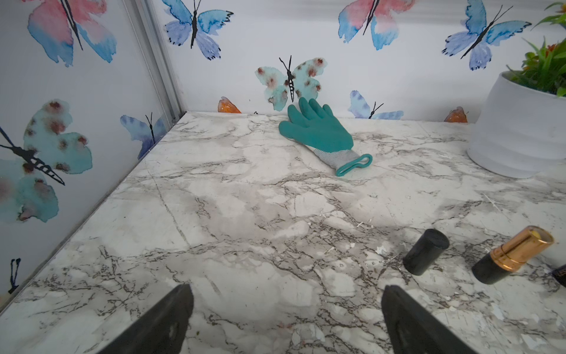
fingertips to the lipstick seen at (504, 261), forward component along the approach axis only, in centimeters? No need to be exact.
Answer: It's 6 centimeters.
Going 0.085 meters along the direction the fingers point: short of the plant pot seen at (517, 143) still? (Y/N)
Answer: Y.
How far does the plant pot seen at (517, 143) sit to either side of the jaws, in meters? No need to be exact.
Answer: It comes to 0.31 meters right.
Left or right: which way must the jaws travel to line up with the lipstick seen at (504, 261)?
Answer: Hmm, right.
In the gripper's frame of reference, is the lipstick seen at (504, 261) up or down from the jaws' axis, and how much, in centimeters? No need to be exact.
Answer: The up/down offset of the lipstick seen at (504, 261) from the tool axis, in the gripper's own frame, is 5 centimeters down.
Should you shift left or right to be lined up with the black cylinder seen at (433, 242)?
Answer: Right, judging by the image.
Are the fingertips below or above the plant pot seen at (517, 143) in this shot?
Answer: In the shot, the fingertips are below the plant pot seen at (517, 143).
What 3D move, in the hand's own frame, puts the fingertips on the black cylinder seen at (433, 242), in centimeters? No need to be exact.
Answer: Go 13 centimeters right, 3 centimeters down and 7 centimeters forward.
